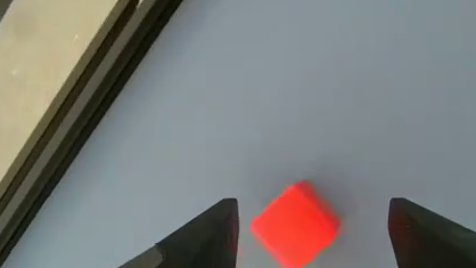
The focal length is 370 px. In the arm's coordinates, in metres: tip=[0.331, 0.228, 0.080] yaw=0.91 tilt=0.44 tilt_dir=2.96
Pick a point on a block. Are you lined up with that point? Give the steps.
Block: pixel (295, 227)
Going straight down, the gripper lands at: (337, 193)
Offset right in the picture ~ -0.018 m
Offset up in the picture ~ -0.015 m
Picture right, in the arm's axes = (cos(yaw), sin(yaw)) = (cos(0.91), sin(0.91)) = (0.614, 0.790)
Picture up, in the arm's axes = (-sin(yaw), cos(yaw)) = (-0.790, 0.614)
Move = offset right * picture right + offset up * picture up = -0.018 * (0.614, 0.790) + (-0.015) * (-0.790, 0.614) = (0.001, -0.023) m
Goal = tip + move = (0.331, 0.228) + (0.001, -0.023) = (0.332, 0.205) m
Length of the move = sqrt(0.001**2 + (-0.023)**2) = 0.023 m
Lined up (within 0.02 m)? 0.023 >= 0.02, so no
